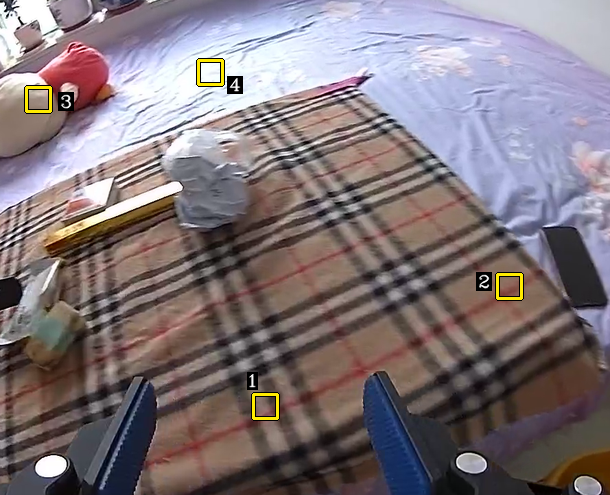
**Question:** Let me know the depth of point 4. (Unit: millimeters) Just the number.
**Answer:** 1205

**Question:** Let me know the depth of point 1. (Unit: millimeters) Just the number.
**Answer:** 221

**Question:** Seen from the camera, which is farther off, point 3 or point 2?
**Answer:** point 3

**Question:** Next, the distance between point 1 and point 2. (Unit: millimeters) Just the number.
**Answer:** 169

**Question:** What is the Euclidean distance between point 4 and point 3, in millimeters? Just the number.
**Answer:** 541

